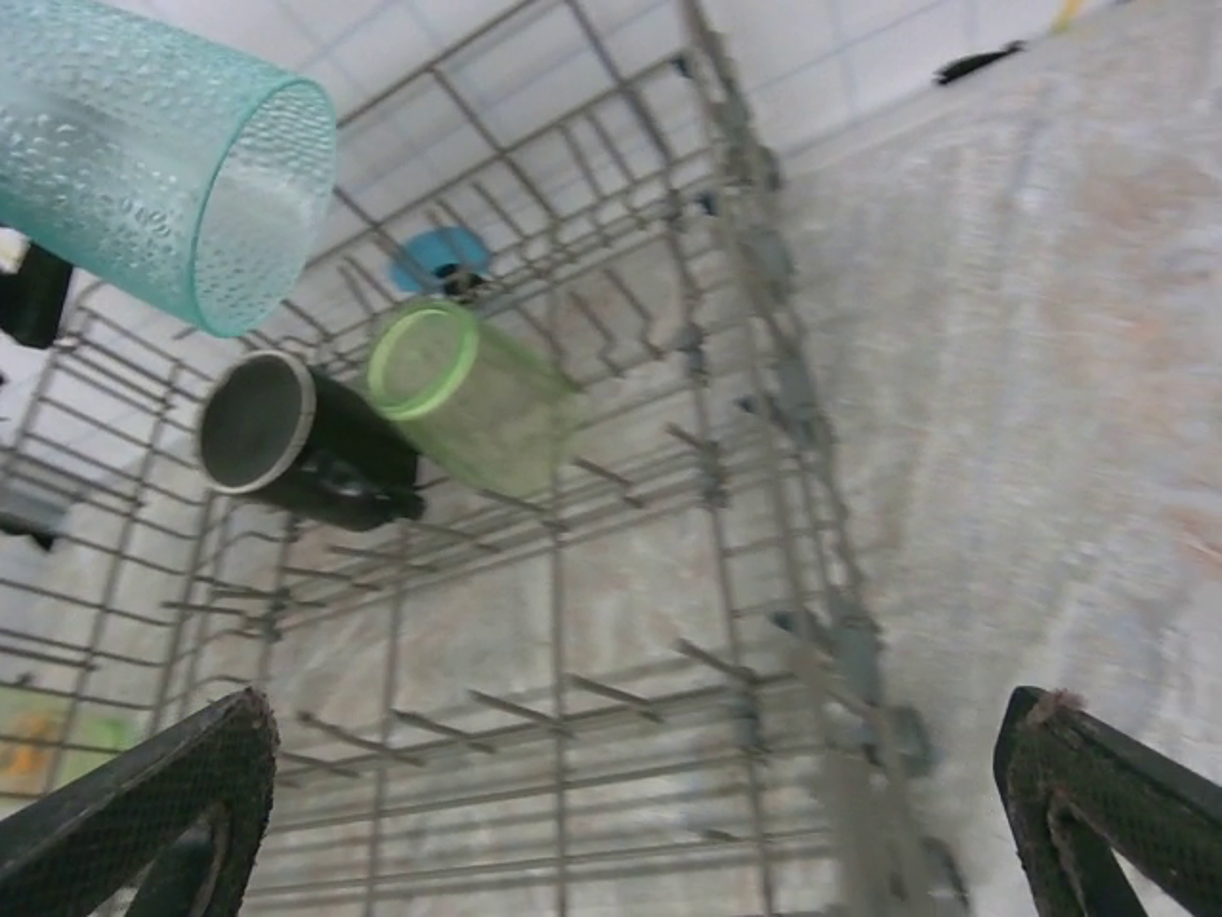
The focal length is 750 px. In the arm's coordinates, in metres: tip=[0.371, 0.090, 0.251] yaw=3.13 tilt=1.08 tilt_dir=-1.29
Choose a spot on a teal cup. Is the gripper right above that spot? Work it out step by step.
Teal cup: pixel (153, 163)
Spot straight below the gripper: (835, 808)
Offset right in the picture: about -0.104 m
Offset up in the picture: about 0.131 m
Picture right, in the arm's axes = (cos(yaw), sin(yaw)) = (cos(3.13), sin(3.13)) = (-1.000, 0.012)
Picture up, in the arm's axes = (-sin(yaw), cos(yaw)) = (-0.012, -1.000)
Move = offset right * picture right + offset up * picture up = -0.104 * (-1.000, 0.012) + 0.131 * (-0.012, -1.000) = (0.102, -0.132) m
New position = tip + move = (0.371, 0.090) + (0.102, -0.132) = (0.473, -0.042) m
Distance to move = sqrt(0.102^2 + (-0.132)^2) = 0.167 m
Lined up (within 0.02 m)? 0.167 >= 0.02, so no
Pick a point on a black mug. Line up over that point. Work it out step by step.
Black mug: pixel (306, 444)
Spot straight below the gripper: (835, 808)
Offset right in the picture: about -0.246 m
Offset up in the picture: about 0.183 m
Picture right, in the arm's axes = (cos(yaw), sin(yaw)) = (cos(3.13), sin(3.13)) = (-1.000, 0.012)
Picture up, in the arm's axes = (-sin(yaw), cos(yaw)) = (-0.012, -1.000)
Move = offset right * picture right + offset up * picture up = -0.246 * (-1.000, 0.012) + 0.183 * (-0.012, -1.000) = (0.244, -0.186) m
New position = tip + move = (0.371, 0.090) + (0.244, -0.186) = (0.615, -0.096) m
Distance to move = sqrt(0.244^2 + (-0.186)^2) = 0.307 m
Lined up before moving (within 0.02 m)? 0.307 >= 0.02, so no
